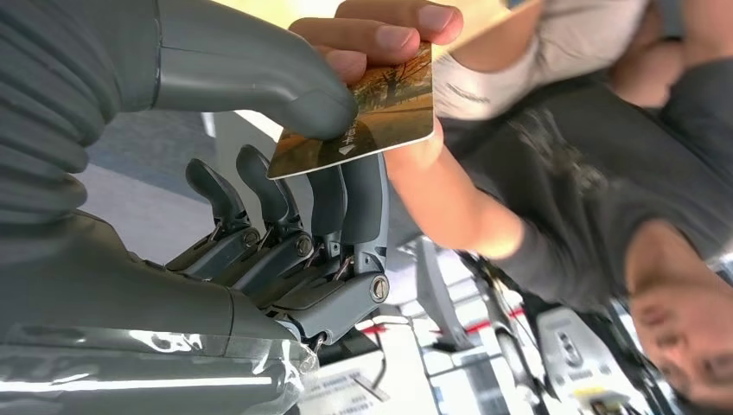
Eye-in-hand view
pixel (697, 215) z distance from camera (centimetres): 51
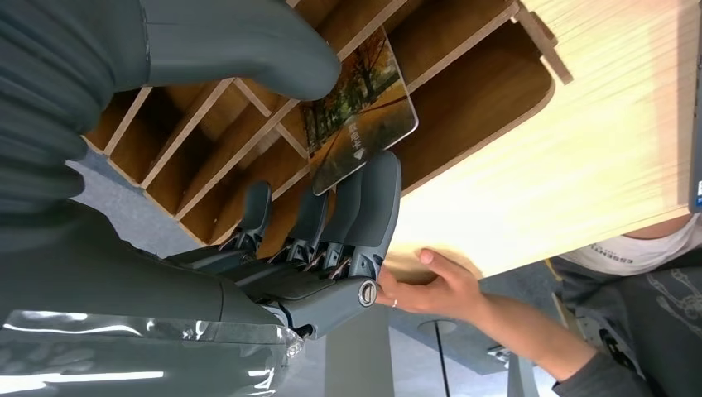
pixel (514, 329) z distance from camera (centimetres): 44
